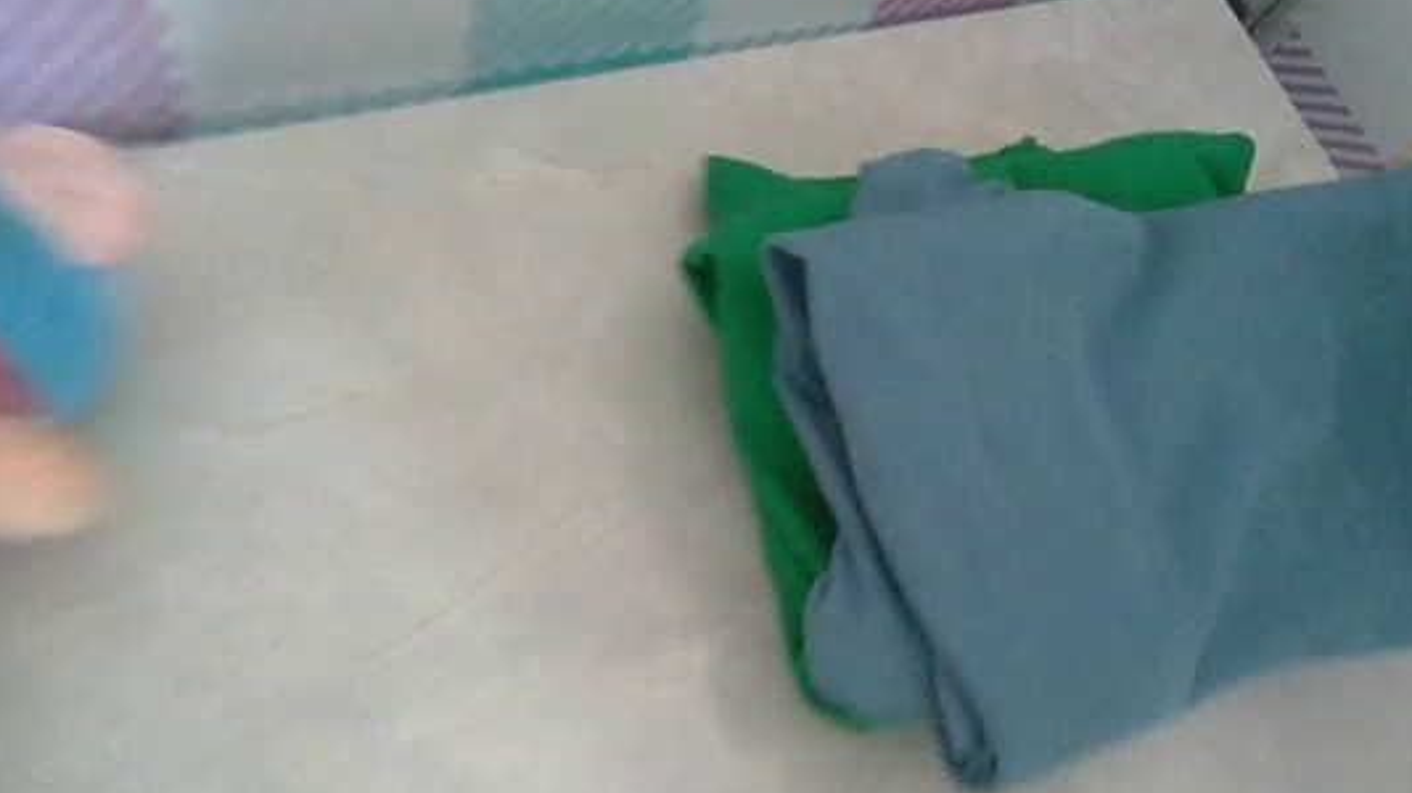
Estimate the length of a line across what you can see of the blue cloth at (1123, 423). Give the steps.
Actual size ≈ 15.4 cm
Edge pixels: (1108, 209), (1145, 723)
Size in the image = √((1145 - 1108)² + (723 - 209)²) = 515 px
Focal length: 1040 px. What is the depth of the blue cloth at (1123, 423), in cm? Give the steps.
Depth = focal length · actual size / size in the image = 1040 · 15.4 / 515 = 31.1 cm
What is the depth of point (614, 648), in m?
0.290
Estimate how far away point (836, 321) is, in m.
0.262
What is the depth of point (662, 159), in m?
0.355
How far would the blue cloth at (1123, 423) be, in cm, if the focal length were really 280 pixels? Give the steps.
Depth = focal length · actual size / size in the image = 280 · 15.4 / 515 = 8.4 cm
